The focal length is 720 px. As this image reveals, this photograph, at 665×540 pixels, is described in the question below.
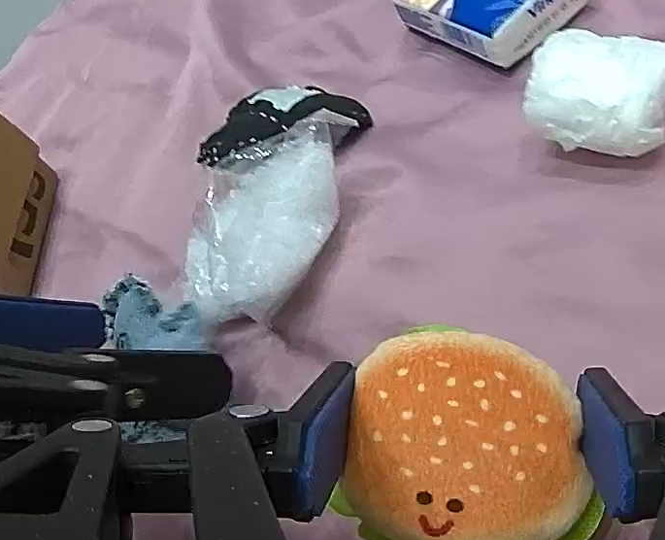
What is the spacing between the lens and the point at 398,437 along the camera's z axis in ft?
0.41

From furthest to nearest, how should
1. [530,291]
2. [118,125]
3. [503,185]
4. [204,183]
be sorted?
1. [118,125]
2. [204,183]
3. [503,185]
4. [530,291]

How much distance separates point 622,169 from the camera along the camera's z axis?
20.4 centimetres

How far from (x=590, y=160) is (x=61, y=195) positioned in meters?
0.27

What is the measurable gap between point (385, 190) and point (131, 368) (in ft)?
0.37

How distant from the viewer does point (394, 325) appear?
0.22 metres

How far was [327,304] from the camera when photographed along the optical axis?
234mm

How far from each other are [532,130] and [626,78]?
0.05 metres

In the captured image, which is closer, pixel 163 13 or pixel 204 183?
pixel 204 183

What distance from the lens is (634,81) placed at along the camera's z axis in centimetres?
18.8

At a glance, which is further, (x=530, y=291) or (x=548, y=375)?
(x=530, y=291)

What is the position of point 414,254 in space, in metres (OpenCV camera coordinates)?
(0.026, -0.005, 0.228)

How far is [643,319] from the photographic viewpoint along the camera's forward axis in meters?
0.18

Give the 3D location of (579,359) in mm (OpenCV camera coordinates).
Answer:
(64, 24, 182)

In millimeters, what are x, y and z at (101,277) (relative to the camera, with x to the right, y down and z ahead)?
(-103, 5, 311)

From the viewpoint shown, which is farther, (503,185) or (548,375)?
(503,185)

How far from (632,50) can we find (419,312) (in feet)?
0.33

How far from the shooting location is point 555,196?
0.695ft

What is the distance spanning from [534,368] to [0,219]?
0.28 metres

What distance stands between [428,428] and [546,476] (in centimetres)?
2.2

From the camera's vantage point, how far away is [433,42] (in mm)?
291

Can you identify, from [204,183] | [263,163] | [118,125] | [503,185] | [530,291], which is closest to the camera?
[530,291]

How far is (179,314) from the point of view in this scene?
23.0 cm
